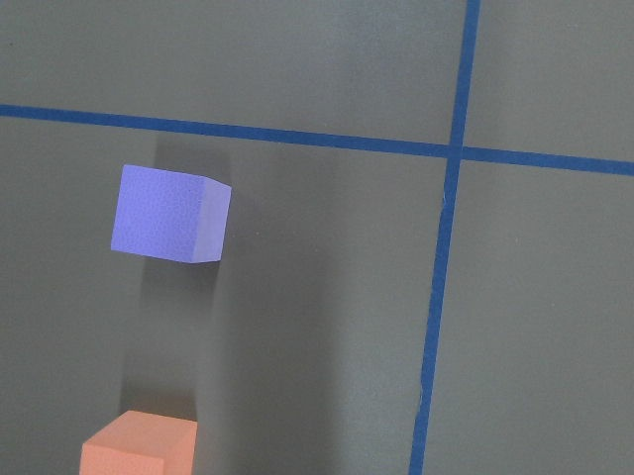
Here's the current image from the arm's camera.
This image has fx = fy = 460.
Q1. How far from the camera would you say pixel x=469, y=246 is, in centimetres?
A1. around 35 centimetres

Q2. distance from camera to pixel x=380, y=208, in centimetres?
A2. around 36 centimetres

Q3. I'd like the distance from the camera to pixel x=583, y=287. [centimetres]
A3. around 34 centimetres

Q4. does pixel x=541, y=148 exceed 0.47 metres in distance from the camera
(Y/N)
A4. N

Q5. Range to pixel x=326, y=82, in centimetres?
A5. around 36 centimetres

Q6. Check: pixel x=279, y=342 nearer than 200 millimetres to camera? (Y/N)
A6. N

